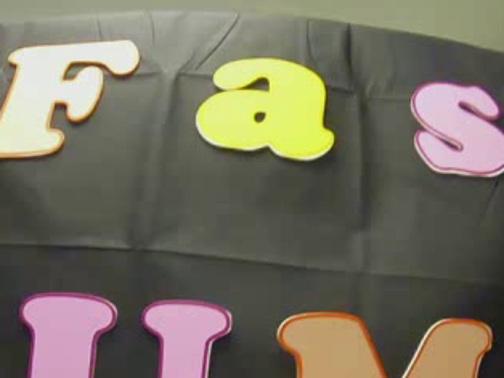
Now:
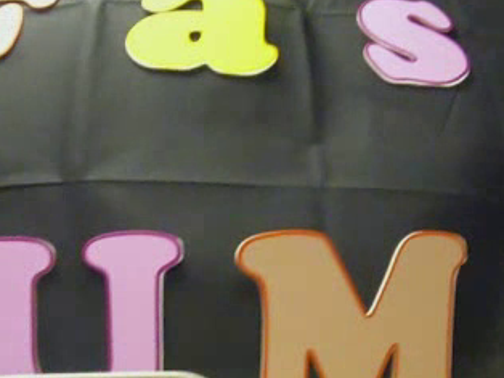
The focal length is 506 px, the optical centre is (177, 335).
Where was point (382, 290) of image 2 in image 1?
[409, 372]
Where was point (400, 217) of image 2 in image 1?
[432, 304]
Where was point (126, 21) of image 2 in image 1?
[197, 96]
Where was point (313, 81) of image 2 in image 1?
[365, 166]
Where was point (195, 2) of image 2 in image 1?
[261, 82]
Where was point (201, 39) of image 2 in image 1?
[264, 120]
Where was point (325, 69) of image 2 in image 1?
[376, 155]
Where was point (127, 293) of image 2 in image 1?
[178, 357]
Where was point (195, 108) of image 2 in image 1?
[254, 188]
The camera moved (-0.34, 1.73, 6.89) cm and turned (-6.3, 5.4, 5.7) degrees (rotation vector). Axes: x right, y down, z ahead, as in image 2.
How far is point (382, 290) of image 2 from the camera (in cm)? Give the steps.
In image 1: (409, 372)
Lens distortion: too large to triangulate
Estimated depth ~ 60.3 cm
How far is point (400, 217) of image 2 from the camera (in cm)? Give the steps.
In image 1: (432, 304)
Lens distortion: too large to triangulate
Estimated depth ~ 60.8 cm
